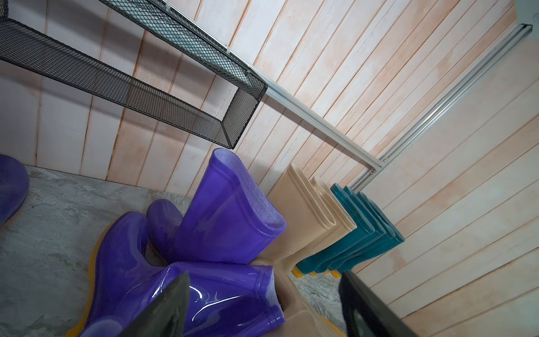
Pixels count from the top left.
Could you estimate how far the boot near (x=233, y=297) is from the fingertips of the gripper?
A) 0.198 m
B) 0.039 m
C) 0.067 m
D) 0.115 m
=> A
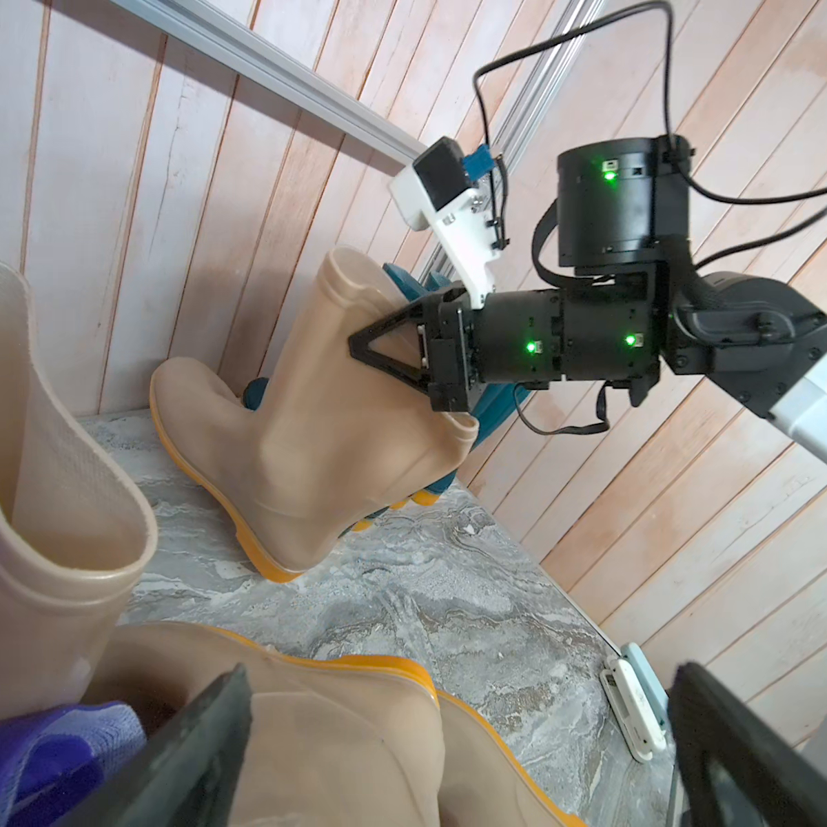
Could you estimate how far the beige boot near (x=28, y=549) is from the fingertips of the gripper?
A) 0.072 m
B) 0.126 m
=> B
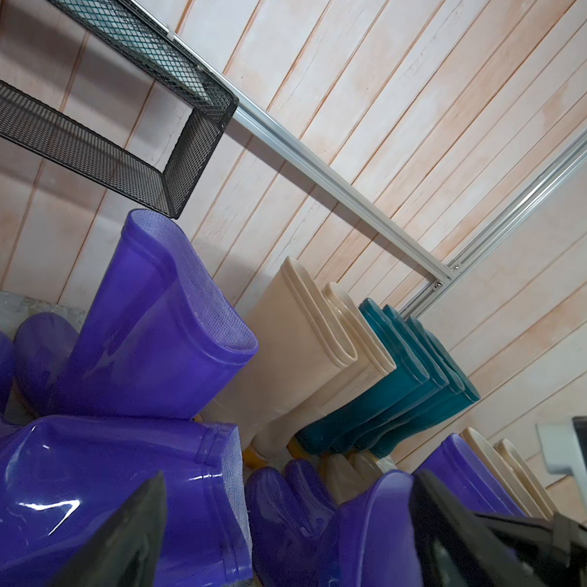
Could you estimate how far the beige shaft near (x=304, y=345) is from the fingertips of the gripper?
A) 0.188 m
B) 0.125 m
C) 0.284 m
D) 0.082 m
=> C
